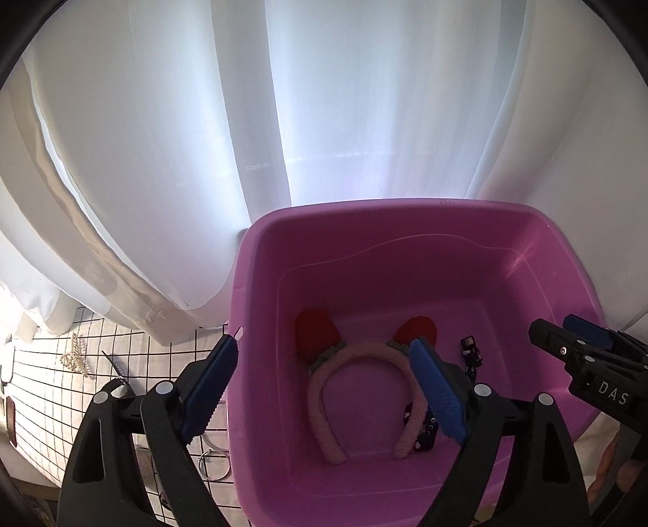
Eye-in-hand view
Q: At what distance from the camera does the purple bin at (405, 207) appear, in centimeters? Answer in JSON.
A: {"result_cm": 21.5}
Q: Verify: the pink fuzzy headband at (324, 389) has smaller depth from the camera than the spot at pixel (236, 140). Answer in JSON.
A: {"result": false}
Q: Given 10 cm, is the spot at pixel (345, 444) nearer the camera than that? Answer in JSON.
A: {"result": false}
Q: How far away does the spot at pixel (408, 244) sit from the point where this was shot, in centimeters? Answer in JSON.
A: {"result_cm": 25.0}
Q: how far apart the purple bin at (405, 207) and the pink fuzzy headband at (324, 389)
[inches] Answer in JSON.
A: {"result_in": 9.1}
